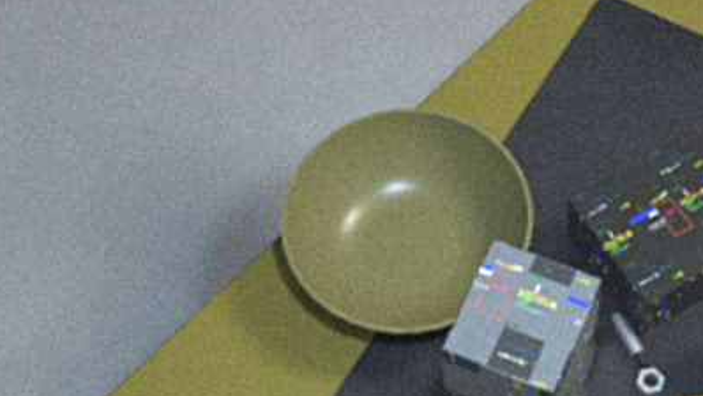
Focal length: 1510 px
* **the bowl at <401, 218> → the plug at <629, 340> length:** 7.3in
* **estimated 3D distance, pixel <467, 315> to pixel <394, 101>:** 51.5in
* **depth at pixel <460, 154>:** 42.8in
* **the bowl at <401, 218> depth:** 43.1in
* **depth at the plug at <629, 340>:** 40.5in
* **farther item, pixel <474, 209> vs pixel <394, 101>:** pixel <394, 101>
